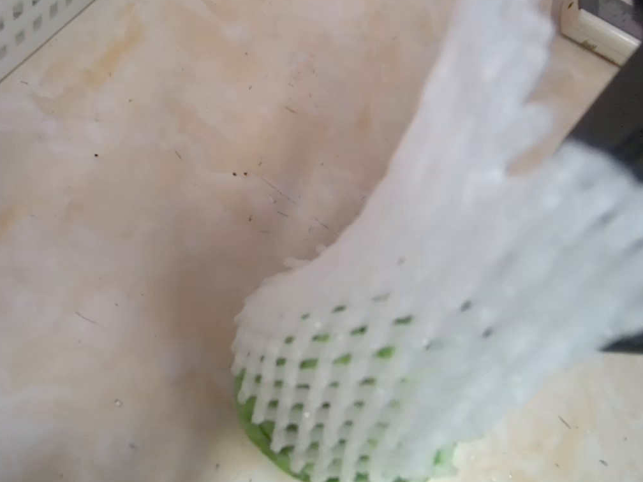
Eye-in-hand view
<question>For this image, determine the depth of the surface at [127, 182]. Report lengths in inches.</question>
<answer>7.0 inches.</answer>
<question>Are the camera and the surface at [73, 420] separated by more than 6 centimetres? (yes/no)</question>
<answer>Yes.</answer>
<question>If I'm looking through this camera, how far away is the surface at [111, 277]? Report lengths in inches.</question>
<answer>6.2 inches.</answer>
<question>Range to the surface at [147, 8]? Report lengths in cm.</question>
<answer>22.9 centimetres.</answer>
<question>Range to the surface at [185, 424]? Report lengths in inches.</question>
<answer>5.7 inches.</answer>
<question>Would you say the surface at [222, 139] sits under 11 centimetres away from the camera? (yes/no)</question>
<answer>No.</answer>
